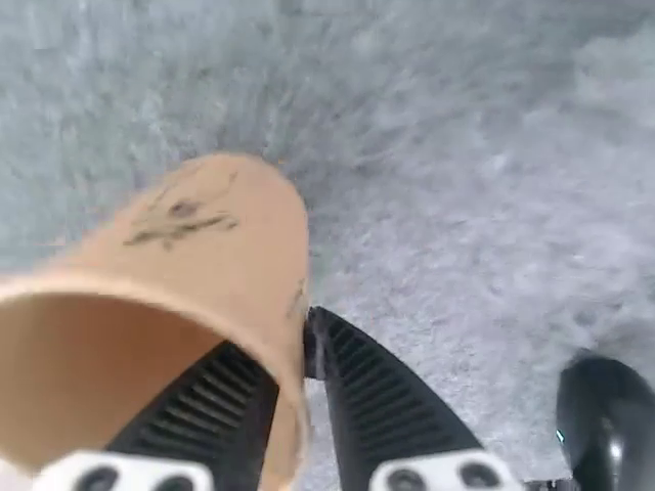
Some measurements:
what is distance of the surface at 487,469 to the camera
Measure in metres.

Its depth is about 0.076 m.

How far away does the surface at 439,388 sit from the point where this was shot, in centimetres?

About 20.5 cm.

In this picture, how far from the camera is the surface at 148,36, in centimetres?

Depth: 14.7 cm.

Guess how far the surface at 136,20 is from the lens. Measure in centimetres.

The surface at 136,20 sits about 14.5 cm away.

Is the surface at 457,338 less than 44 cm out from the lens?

Yes

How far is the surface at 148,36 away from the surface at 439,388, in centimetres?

roughly 17.6 cm

